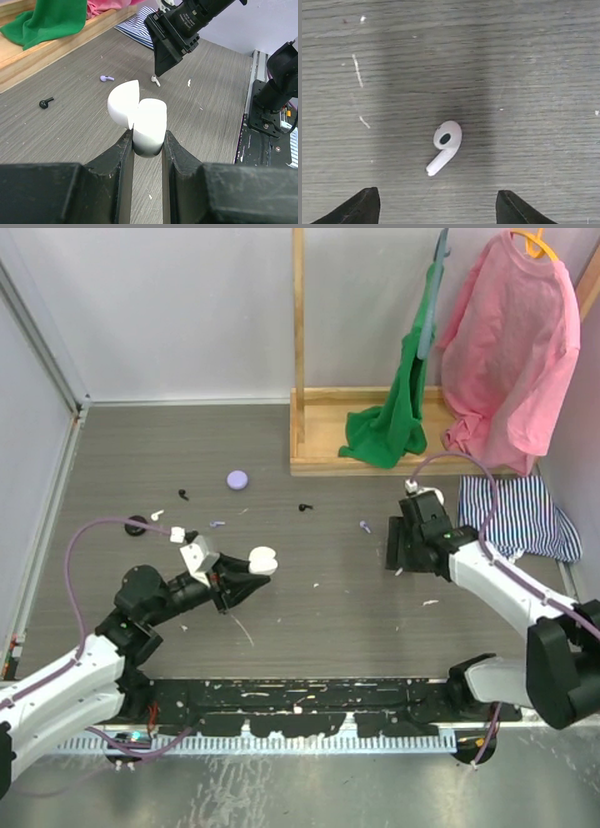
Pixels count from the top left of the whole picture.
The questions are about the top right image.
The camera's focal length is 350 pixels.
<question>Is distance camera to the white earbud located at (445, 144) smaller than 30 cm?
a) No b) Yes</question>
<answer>b</answer>
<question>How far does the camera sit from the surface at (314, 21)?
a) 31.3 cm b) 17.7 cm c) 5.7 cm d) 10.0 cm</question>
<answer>b</answer>
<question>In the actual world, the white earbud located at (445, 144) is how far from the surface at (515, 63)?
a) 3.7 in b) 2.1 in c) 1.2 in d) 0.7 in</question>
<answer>b</answer>
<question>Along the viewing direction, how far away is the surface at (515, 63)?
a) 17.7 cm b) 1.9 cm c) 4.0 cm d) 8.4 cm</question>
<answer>a</answer>
